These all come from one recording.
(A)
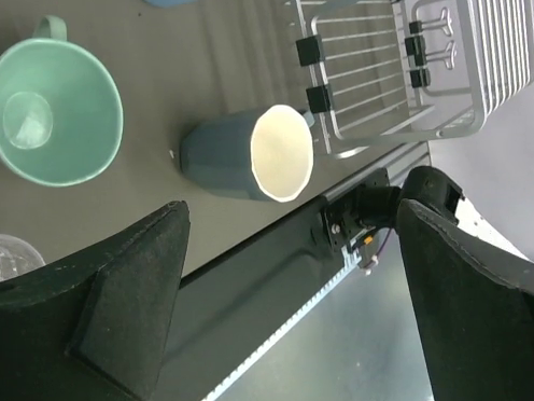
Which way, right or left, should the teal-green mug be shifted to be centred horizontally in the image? right
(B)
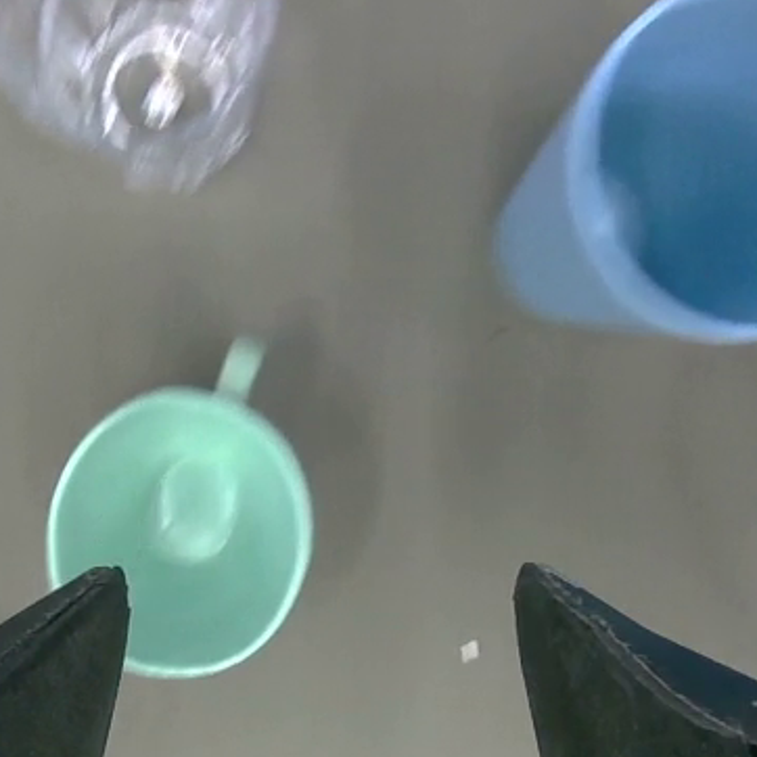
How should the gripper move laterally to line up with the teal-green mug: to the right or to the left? left
